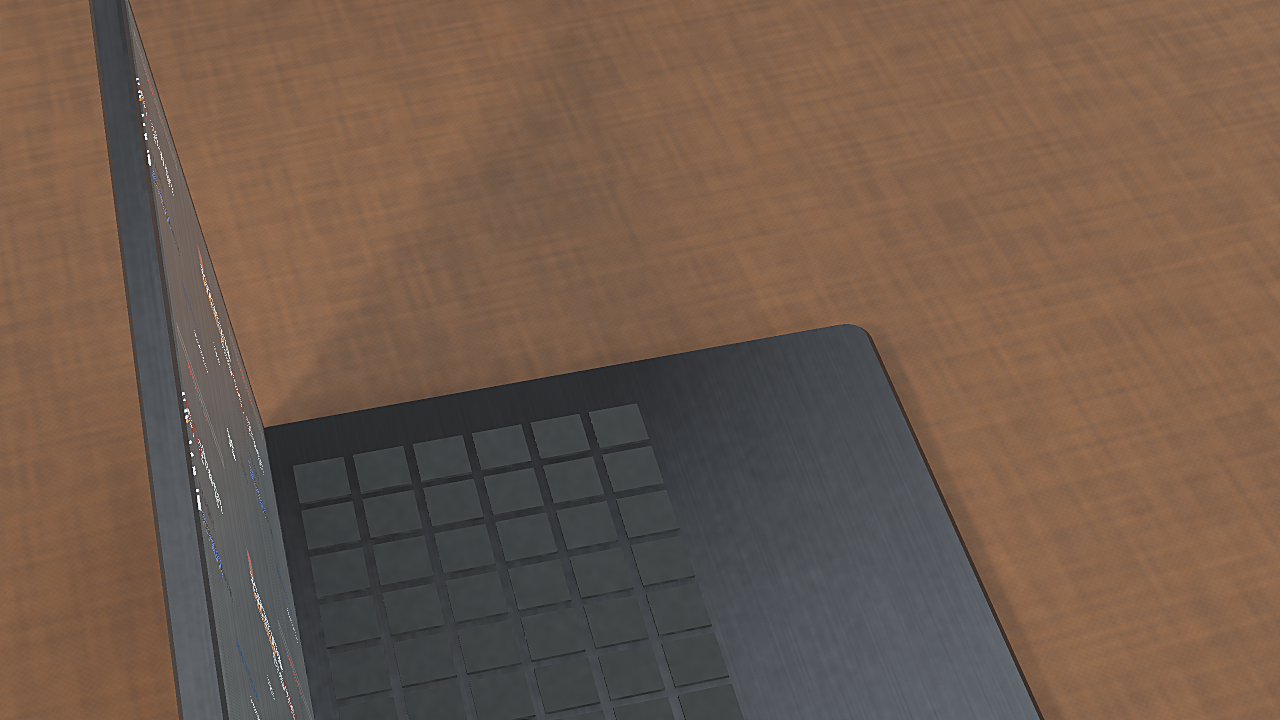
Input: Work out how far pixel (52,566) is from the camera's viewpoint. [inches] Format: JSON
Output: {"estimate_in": 27.4}
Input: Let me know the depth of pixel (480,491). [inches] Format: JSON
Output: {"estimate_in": 27.6}
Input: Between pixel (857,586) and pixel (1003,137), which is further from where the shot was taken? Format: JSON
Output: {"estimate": "pixel (1003,137)"}
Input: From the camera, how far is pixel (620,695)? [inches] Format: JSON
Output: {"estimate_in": 25.4}
